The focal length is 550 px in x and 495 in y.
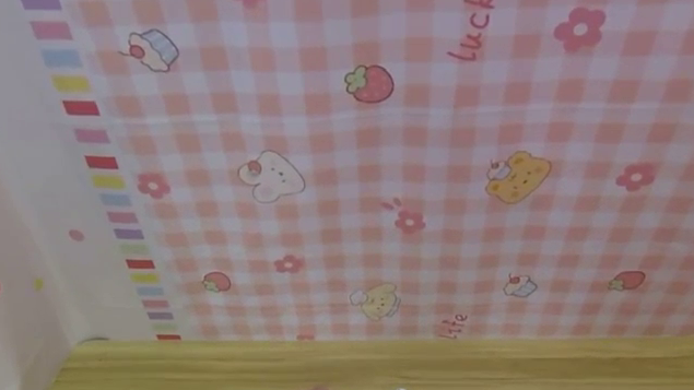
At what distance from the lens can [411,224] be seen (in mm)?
623

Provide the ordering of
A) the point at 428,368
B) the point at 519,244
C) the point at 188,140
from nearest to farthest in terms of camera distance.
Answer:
the point at 188,140, the point at 519,244, the point at 428,368

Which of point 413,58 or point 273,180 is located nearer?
point 413,58

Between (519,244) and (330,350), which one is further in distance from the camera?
(330,350)

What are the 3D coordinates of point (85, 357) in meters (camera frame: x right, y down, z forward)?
(-0.373, 0.258, 0.752)

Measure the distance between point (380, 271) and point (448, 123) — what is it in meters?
0.23

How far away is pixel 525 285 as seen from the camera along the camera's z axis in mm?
674

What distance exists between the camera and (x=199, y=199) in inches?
24.29

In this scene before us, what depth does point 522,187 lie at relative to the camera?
585 mm

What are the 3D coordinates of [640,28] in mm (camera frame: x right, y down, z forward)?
(246, -154, 481)

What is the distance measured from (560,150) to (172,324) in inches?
22.11

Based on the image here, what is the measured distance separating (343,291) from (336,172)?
0.20 m

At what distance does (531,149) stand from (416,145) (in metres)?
0.12

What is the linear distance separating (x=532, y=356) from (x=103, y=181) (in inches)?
23.04

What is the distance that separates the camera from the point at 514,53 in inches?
19.79

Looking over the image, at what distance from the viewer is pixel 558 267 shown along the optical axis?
650mm

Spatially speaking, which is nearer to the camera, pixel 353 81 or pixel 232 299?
pixel 353 81

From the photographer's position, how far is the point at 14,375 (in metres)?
0.63

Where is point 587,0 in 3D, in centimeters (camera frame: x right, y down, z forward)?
(19.7, -17.5, 47.3)

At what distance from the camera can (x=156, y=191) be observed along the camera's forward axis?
611 mm

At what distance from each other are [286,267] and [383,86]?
11.10 inches

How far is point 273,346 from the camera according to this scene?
75.8cm

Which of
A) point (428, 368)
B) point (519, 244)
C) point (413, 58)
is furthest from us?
point (428, 368)
